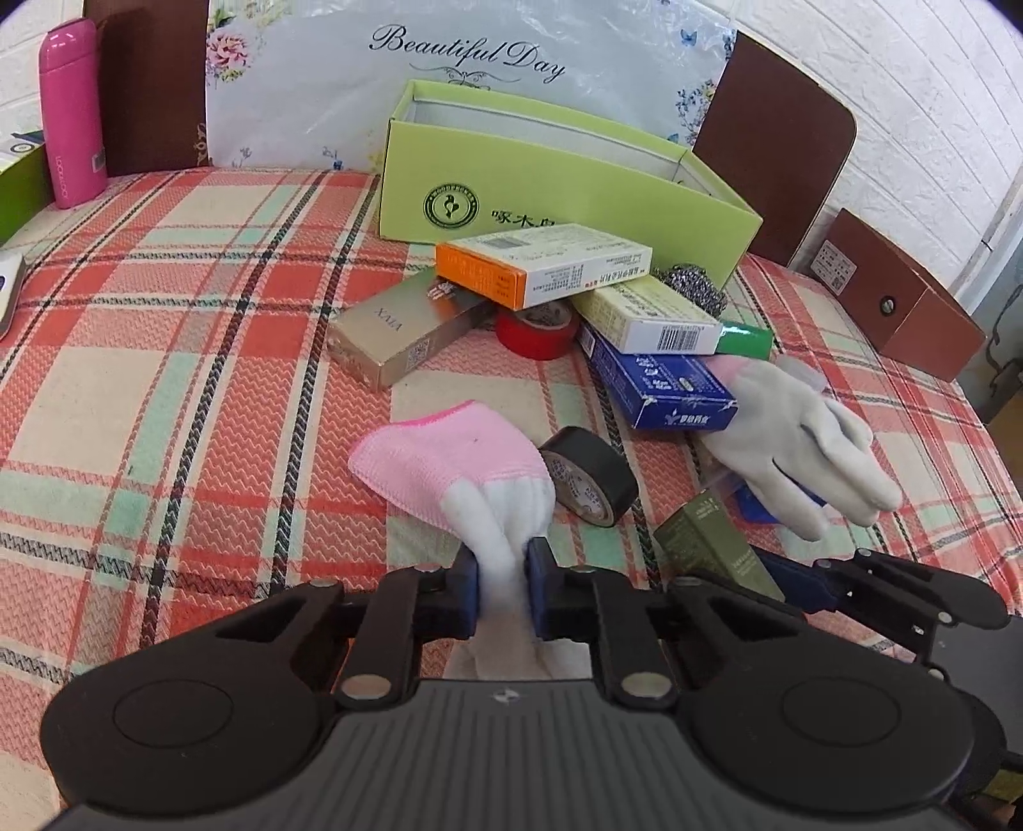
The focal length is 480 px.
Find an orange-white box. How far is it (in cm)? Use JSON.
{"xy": [544, 265], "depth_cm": 22.0}
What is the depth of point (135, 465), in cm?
16.4
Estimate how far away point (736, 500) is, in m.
0.24
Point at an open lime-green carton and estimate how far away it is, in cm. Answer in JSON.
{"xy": [575, 192], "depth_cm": 28.5}
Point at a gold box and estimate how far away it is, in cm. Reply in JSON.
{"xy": [403, 333], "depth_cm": 22.3}
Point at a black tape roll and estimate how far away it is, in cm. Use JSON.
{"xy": [584, 476], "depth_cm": 19.1}
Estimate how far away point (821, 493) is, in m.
0.18
